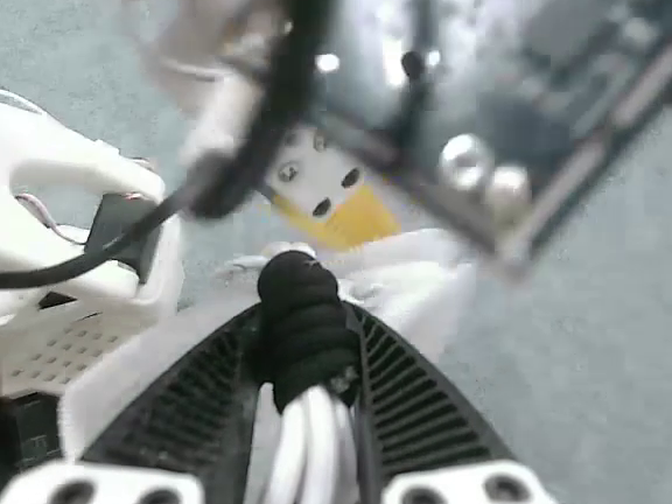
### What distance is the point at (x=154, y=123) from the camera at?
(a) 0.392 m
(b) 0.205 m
a

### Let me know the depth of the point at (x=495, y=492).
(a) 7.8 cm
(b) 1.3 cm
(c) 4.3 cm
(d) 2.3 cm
a

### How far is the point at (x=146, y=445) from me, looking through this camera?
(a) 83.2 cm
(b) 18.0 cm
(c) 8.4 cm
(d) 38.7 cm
c

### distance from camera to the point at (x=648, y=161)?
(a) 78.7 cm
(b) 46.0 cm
b

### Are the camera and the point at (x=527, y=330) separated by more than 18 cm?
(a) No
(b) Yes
b

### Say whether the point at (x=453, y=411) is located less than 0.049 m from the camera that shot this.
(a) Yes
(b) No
b

